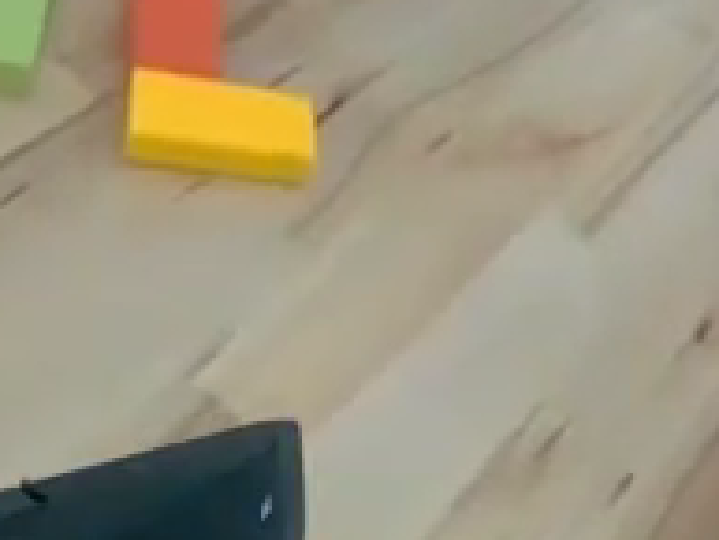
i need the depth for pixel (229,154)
40.0 cm
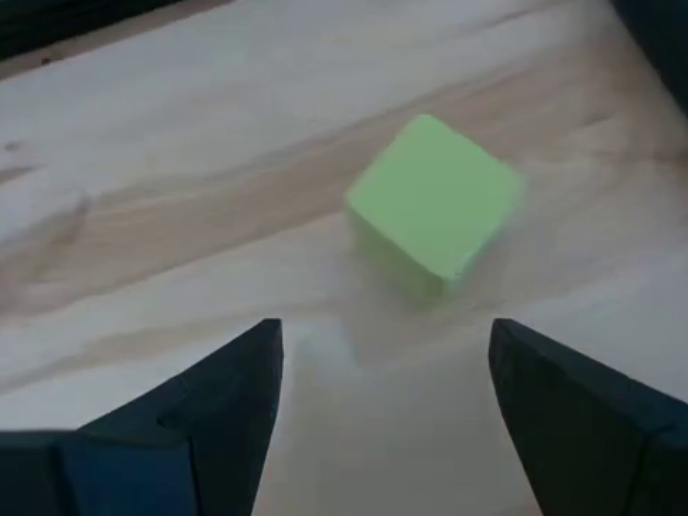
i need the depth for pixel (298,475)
11.8 cm
